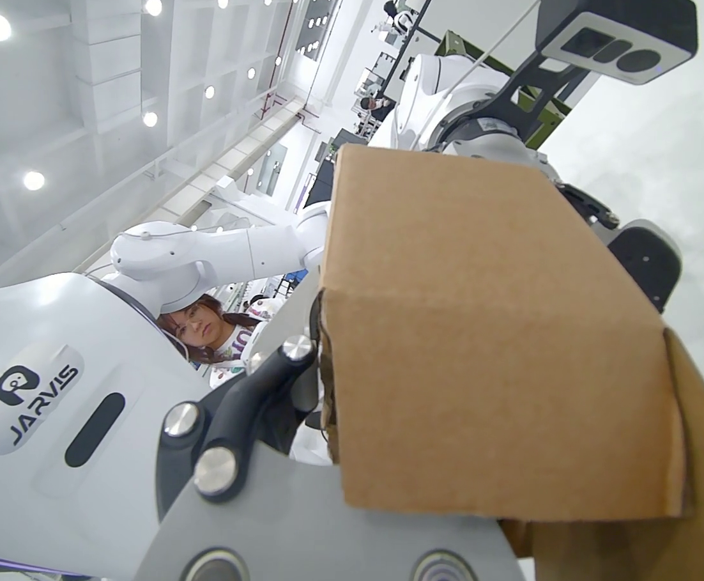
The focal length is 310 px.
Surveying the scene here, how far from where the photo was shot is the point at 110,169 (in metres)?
3.998

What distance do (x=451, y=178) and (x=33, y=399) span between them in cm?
36.2

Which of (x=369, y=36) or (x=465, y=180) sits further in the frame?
(x=369, y=36)

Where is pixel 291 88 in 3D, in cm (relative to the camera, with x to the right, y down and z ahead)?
(-129.1, -425.5, 587.4)

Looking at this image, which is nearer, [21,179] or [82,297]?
[82,297]

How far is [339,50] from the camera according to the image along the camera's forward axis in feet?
16.908

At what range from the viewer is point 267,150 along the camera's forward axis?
581.0 centimetres

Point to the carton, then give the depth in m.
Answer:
(488,346), 0.062 m

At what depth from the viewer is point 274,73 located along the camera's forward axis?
5778mm

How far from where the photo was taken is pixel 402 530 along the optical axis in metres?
0.056

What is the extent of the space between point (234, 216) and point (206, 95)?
210.2cm

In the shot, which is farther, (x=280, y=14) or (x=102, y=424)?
(x=280, y=14)

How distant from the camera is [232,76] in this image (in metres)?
5.029

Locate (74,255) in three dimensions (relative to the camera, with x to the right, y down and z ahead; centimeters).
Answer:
(-388.0, -47.5, 397.4)

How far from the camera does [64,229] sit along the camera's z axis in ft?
12.111

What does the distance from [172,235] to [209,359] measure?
2.147 ft

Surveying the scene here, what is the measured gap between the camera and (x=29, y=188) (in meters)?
3.202

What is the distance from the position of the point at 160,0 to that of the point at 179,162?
2349mm
